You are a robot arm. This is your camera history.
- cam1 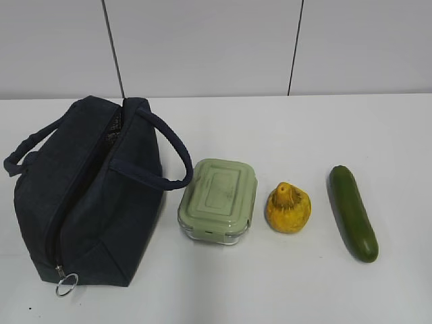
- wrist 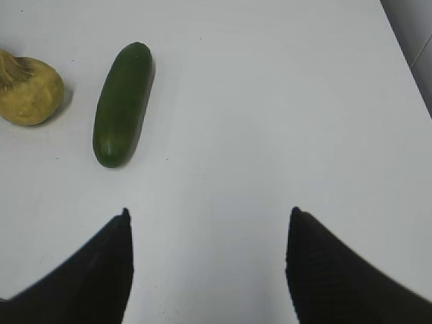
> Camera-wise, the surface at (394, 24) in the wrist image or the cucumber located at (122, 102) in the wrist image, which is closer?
cucumber located at (122, 102) in the wrist image
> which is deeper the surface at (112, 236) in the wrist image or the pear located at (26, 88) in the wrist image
pear located at (26, 88) in the wrist image
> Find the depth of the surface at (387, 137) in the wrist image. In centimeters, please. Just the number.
42.9
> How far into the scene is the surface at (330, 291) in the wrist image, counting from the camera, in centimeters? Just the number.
8.4
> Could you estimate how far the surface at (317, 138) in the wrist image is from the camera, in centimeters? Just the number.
42.7
